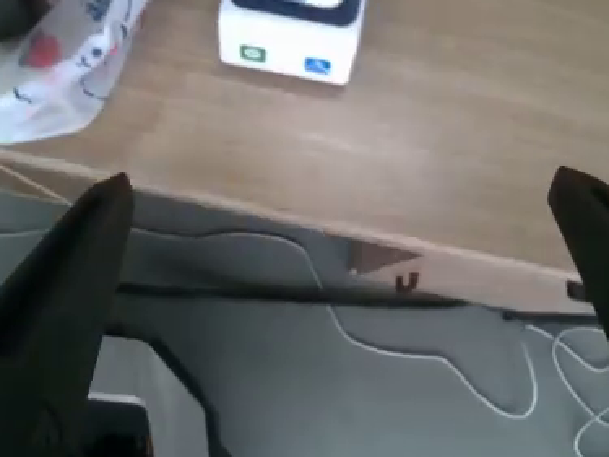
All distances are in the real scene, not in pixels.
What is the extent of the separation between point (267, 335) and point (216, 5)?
802mm

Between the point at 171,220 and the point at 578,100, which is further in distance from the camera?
the point at 171,220

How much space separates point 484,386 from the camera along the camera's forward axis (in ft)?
3.726

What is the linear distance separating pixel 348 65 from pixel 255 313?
0.804 metres

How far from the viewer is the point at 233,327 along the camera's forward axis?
3.597 feet

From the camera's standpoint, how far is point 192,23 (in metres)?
0.396

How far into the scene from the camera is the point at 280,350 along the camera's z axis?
43.32 inches

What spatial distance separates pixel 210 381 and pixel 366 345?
32.7 centimetres

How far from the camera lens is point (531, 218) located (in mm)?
393

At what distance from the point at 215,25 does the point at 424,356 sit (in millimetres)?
905

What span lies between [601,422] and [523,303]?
55.3cm

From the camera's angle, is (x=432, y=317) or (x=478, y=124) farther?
(x=432, y=317)

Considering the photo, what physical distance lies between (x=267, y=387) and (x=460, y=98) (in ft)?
2.709

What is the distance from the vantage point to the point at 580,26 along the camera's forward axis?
0.425m

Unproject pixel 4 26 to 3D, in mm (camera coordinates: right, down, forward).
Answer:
(-208, -140, 361)

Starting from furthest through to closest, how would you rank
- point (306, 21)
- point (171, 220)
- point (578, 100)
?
point (171, 220) > point (578, 100) > point (306, 21)

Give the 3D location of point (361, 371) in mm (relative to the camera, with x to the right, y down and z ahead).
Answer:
(117, 294, 1113)

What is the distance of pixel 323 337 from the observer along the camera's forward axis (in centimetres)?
111.4

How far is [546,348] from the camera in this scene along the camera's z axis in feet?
3.796

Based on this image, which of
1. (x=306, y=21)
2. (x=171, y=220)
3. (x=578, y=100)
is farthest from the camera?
(x=171, y=220)

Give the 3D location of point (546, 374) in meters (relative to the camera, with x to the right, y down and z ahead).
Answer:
(0.516, 0.311, 1.152)

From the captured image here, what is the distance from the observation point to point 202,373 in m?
1.077

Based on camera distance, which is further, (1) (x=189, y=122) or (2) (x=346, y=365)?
(2) (x=346, y=365)
